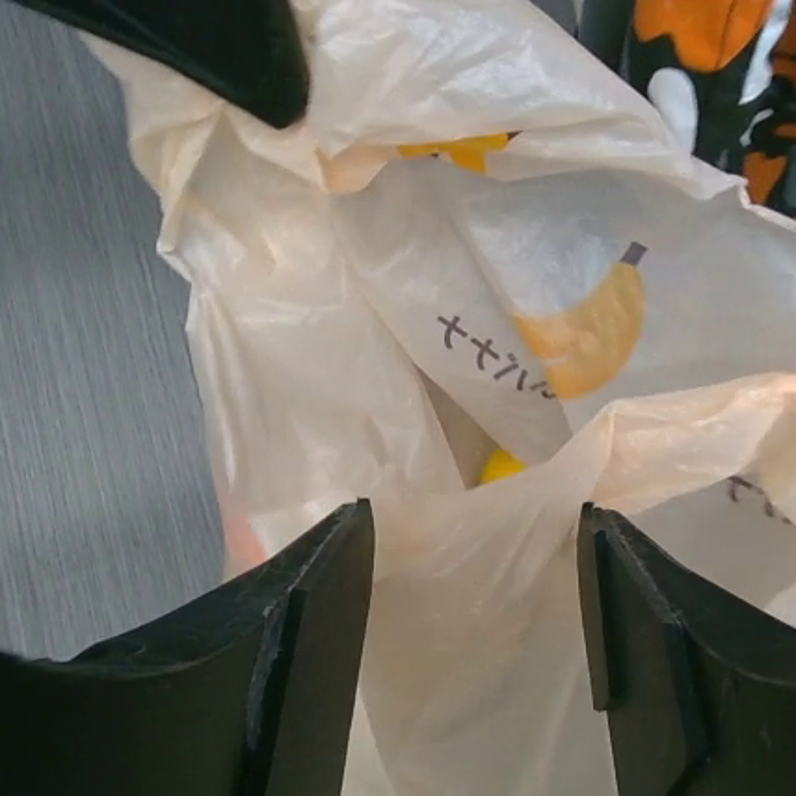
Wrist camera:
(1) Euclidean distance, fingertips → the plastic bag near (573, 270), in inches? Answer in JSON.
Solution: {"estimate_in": 2.8}
